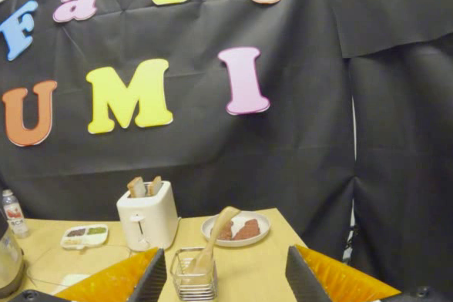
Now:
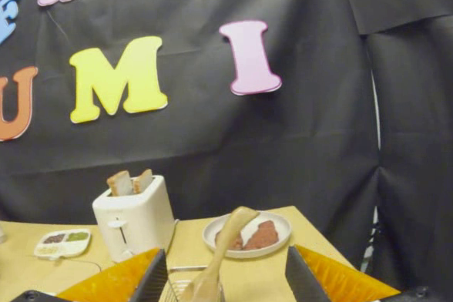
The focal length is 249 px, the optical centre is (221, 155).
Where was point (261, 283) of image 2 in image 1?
[243, 264]
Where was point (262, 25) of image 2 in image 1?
[255, 52]
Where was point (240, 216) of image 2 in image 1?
[227, 213]
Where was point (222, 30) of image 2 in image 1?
[220, 56]
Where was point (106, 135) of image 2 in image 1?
[119, 145]
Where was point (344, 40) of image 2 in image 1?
[329, 63]
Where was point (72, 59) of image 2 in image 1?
[89, 76]
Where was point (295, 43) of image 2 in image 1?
[284, 67]
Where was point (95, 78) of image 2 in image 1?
[109, 95]
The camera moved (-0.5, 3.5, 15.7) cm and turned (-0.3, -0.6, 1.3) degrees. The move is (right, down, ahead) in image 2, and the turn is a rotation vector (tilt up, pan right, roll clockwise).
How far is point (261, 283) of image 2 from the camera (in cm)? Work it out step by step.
Same point in image 1: (243, 264)
Lens distortion: too large to triangulate
Depth by eye ≈ 37.7 cm
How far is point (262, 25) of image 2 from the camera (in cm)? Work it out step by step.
Same point in image 1: (255, 52)
Lens distortion: too large to triangulate
Depth by eye ≈ 76.4 cm
